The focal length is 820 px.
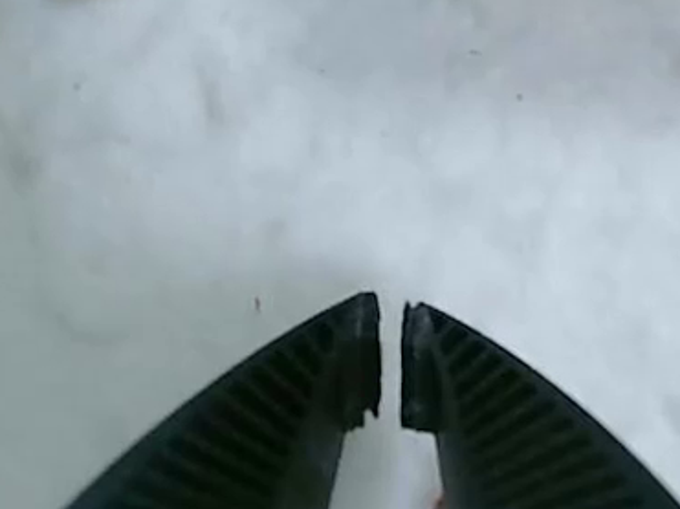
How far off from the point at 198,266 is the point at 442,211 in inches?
1.74

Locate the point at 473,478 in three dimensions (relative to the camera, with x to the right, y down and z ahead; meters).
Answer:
(0.015, 0.025, 0.095)

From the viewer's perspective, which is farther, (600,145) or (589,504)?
(600,145)

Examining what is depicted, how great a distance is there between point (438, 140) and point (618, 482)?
75 millimetres

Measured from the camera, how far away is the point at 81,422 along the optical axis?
150mm

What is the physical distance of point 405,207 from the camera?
0.15 m

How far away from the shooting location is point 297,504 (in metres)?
0.10

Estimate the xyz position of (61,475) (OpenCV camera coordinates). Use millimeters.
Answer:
(-47, 37, 150)

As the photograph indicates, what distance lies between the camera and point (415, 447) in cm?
14.4

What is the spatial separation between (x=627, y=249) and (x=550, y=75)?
0.115 feet

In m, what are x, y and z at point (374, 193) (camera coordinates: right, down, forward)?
(0.006, -0.011, 0.149)

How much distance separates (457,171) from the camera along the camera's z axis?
148mm

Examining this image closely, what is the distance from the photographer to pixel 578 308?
14.6 cm

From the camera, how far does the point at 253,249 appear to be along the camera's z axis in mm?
150

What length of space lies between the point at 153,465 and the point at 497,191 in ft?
0.26

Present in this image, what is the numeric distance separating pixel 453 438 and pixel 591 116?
0.07m

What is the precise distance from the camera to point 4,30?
0.15 meters

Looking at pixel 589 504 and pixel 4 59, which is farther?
pixel 4 59

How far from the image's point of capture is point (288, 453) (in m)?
0.10

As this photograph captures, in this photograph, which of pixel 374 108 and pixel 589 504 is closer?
pixel 589 504
